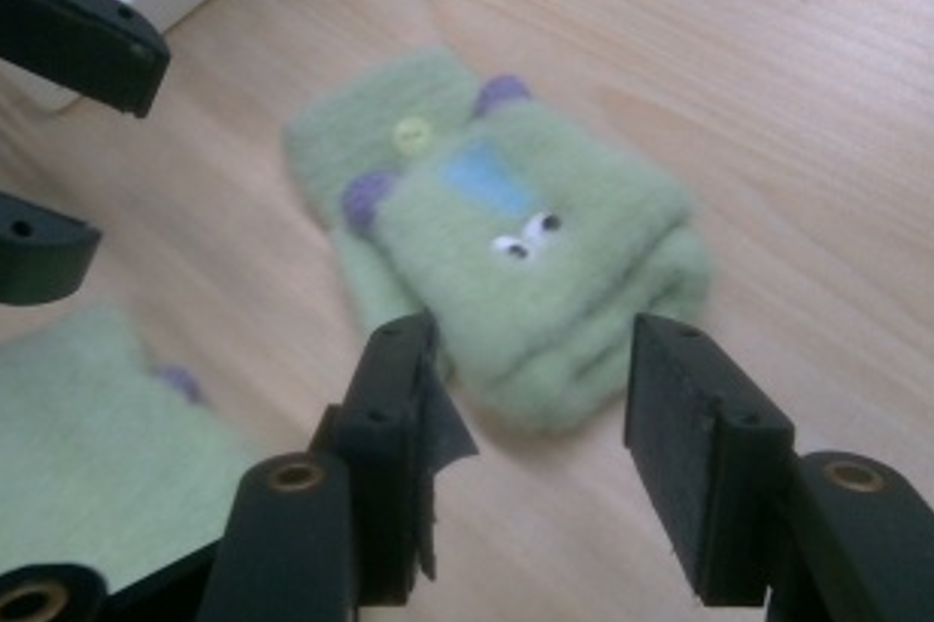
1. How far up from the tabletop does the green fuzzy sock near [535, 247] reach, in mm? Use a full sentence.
The green fuzzy sock near [535, 247] stands 25 mm high.
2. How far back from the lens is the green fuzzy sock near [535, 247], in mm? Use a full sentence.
The scene depth at the green fuzzy sock near [535, 247] is 153 mm.
